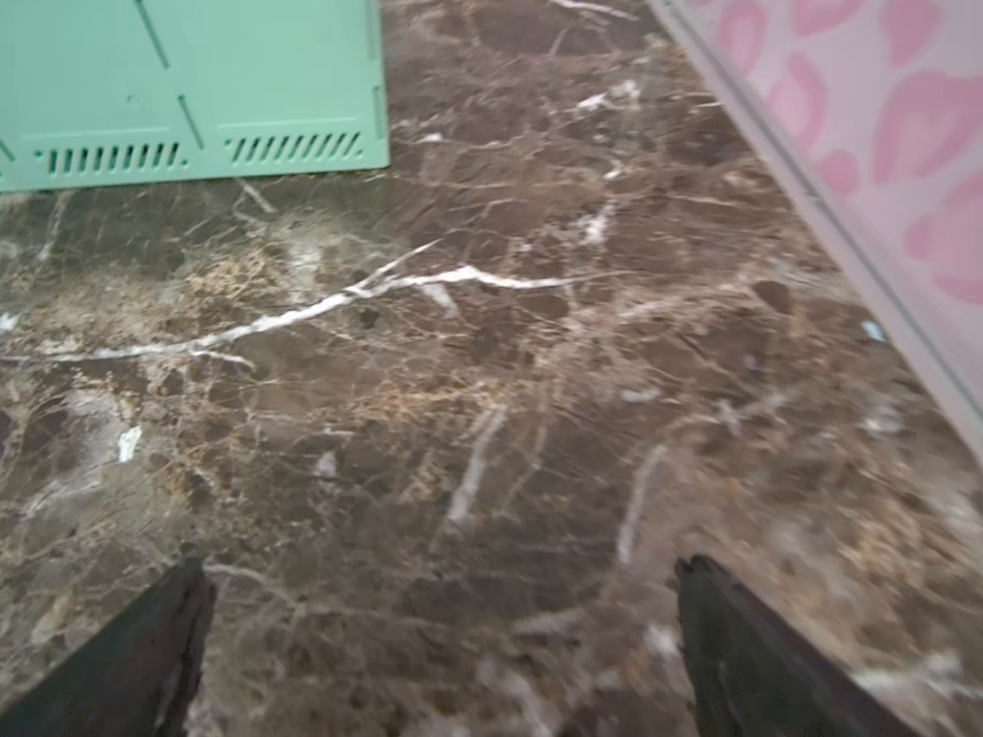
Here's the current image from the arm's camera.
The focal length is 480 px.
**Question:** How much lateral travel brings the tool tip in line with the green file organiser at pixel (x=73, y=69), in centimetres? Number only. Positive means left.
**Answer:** 14.3

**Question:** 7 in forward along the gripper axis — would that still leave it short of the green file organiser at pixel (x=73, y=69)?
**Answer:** no

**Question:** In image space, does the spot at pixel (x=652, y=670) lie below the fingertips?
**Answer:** yes

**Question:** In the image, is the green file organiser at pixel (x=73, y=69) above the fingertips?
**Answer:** yes

